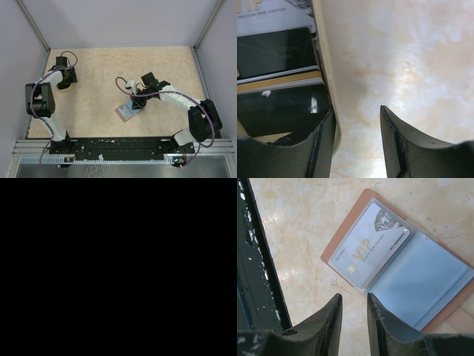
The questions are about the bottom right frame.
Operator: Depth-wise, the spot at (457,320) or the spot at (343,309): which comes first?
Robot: the spot at (457,320)
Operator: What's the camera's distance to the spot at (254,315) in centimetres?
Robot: 29.1 cm
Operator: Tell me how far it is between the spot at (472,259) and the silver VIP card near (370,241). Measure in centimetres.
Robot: 10.8 cm
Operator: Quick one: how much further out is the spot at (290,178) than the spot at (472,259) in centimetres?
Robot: 6.8 cm
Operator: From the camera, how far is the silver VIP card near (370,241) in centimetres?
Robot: 20.7 cm
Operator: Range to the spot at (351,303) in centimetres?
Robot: 23.3 cm
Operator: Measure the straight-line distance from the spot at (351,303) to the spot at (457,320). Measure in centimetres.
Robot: 12.2 cm
